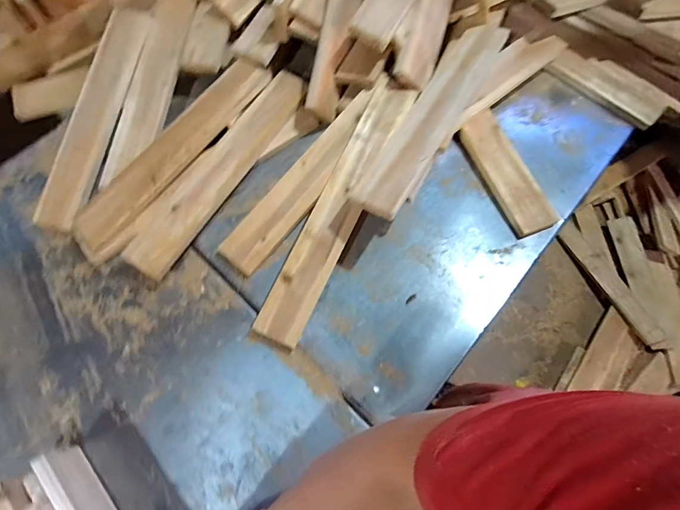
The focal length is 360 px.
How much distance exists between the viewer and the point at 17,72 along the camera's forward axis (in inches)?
30.48

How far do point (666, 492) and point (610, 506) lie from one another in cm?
2.1

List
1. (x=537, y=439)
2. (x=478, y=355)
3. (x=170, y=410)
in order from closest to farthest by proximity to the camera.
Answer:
(x=537, y=439) → (x=170, y=410) → (x=478, y=355)

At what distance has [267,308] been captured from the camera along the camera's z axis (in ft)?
1.97

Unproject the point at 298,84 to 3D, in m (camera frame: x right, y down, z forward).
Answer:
(-0.091, -0.369, 0.762)

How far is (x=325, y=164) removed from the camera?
681 millimetres

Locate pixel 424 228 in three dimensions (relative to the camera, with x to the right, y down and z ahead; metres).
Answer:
(0.164, -0.053, 0.710)

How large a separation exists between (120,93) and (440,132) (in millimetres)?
641

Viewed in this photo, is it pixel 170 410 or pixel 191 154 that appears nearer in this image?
pixel 170 410

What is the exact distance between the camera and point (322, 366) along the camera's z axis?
59.7cm

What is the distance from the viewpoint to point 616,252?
1.58 meters

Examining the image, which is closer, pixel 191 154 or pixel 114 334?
pixel 114 334

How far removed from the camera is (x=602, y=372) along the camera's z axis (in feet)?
4.45

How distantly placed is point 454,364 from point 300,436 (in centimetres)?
27.7

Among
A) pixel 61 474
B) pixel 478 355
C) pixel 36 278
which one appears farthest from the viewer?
pixel 478 355

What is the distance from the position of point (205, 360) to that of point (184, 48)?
2.137ft

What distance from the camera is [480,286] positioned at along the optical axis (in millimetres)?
664

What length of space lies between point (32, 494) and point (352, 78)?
2.778ft

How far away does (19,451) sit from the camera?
0.54m

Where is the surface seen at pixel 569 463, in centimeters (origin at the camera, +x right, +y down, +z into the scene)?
(10.5, 9.5, 17.0)

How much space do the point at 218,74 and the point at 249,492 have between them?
0.80 meters

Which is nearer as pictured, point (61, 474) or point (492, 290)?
point (61, 474)

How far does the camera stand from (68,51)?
2.718ft
